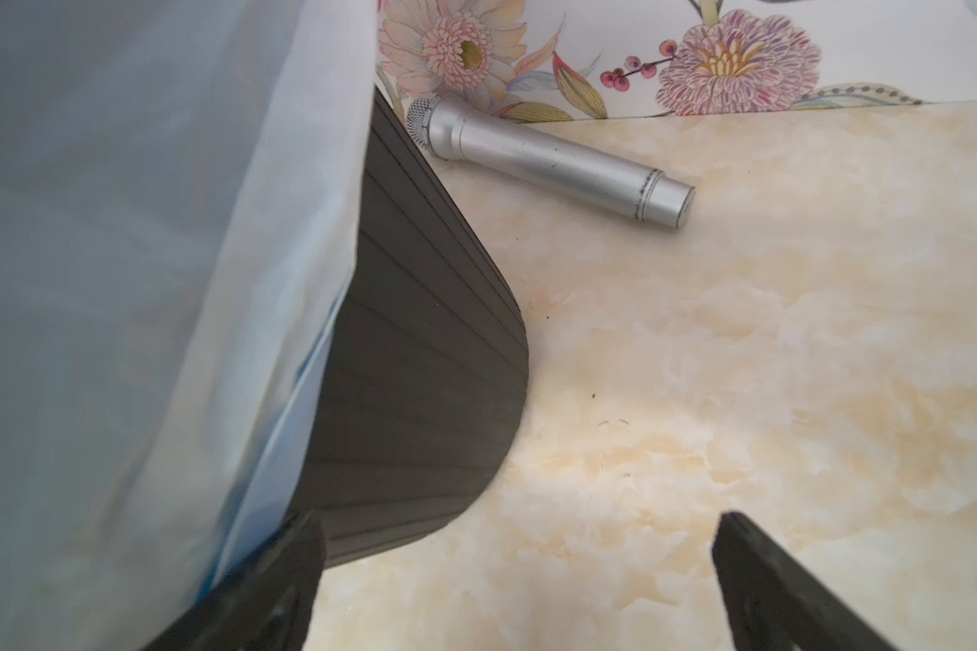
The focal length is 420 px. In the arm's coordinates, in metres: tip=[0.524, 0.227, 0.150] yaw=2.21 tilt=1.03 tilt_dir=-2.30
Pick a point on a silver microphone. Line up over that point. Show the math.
Silver microphone: at (449, 126)
Going straight down, the gripper lands at: (605, 560)
Gap right in the image ≈ -0.084 m
Gap up in the image ≈ 0.267 m
Image right, in the arm's axes = (cos(yaw), sin(yaw)) = (cos(2.21), sin(2.21)) = (-0.597, 0.803)
Image up, in the arm's axes = (-sin(yaw), cos(yaw)) = (-0.803, -0.597)
Move = gap right × image right + gap up × image up = -0.084 × (-0.597, 0.803) + 0.267 × (-0.803, -0.597) = (-0.164, -0.227) m
Target = tip + move = (0.524, 0.227) + (-0.164, -0.227) = (0.360, 0.000) m
Length of the move = √((-0.164)² + (-0.227)²) = 0.280 m
Lined up before the move (within 0.02 m)? 0.280 ≥ 0.02, so no
